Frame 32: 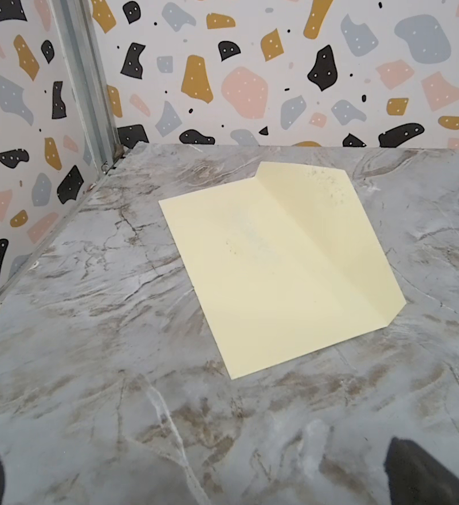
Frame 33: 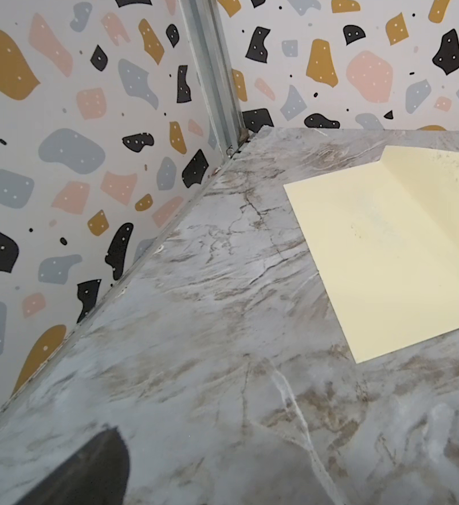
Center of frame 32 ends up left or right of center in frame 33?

right

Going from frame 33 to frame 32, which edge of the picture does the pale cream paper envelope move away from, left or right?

right

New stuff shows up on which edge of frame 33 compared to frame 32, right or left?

left

